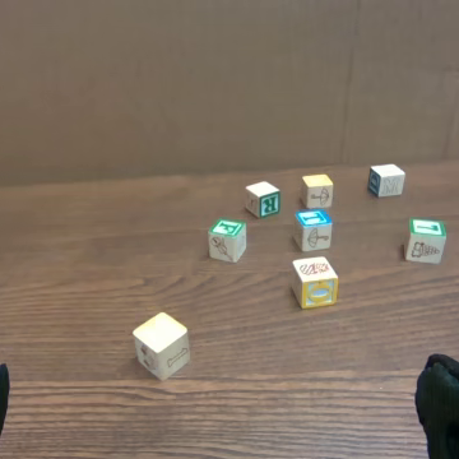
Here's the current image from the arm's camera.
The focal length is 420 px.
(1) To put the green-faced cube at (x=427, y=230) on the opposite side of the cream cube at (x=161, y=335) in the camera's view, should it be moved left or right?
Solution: Left
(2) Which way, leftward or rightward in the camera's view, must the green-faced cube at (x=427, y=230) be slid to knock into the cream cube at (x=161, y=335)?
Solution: Leftward
